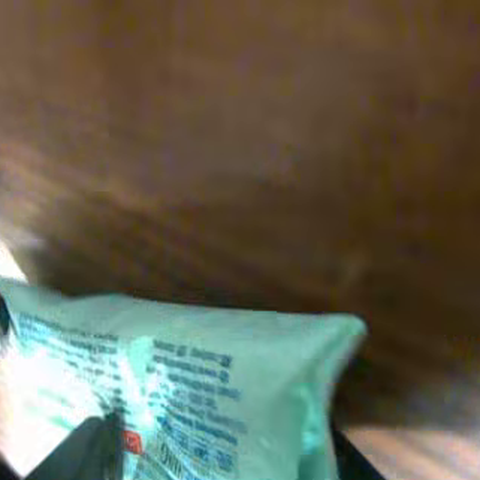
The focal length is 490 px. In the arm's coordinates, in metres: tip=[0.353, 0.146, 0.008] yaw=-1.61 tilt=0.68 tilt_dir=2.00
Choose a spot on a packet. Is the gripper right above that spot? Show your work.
Packet: pixel (205, 397)
Going straight down, the gripper lands at: (199, 445)
Gap right in the image ≈ 0.001 m
Gap up in the image ≈ 0.017 m
Image right, in the arm's axes = (cos(yaw), sin(yaw)) = (cos(-1.61), sin(-1.61)) = (-0.039, -0.999)
Image up, in the arm's axes = (-sin(yaw), cos(yaw)) = (0.999, -0.039)
Move = gap right × image right + gap up × image up = 0.001 × (-0.039, -0.999) + 0.017 × (0.999, -0.039) = (0.017, -0.002) m
Target = tip + move = (0.353, 0.146) + (0.017, -0.002) = (0.370, 0.144) m
Length of the move = √(0.017² + (-0.002)²) = 0.017 m
Lined up (within 0.02 m)? 0.017 < 0.02, so yes
